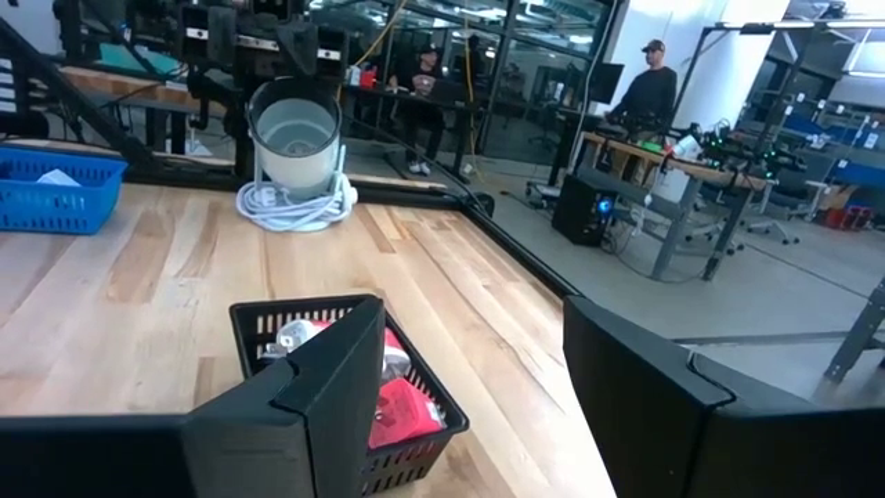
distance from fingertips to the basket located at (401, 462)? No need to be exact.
18 cm
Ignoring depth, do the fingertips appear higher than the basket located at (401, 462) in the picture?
yes
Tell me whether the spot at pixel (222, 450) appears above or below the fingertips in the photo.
below
